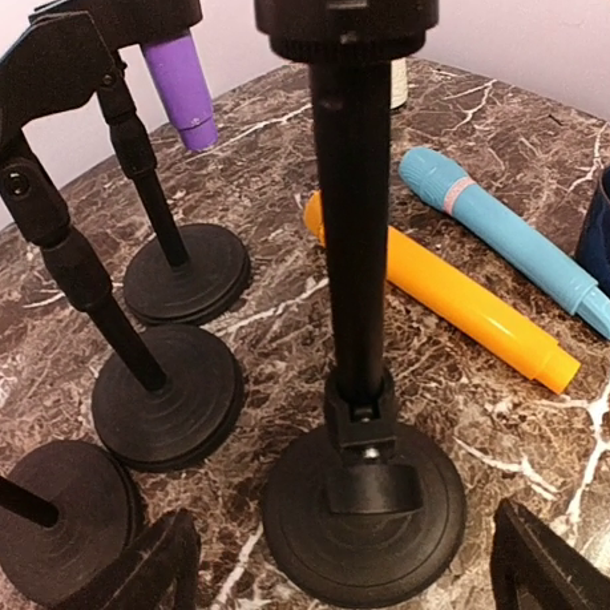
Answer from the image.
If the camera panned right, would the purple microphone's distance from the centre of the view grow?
yes
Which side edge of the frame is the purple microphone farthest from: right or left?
right
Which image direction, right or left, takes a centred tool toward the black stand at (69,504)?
left
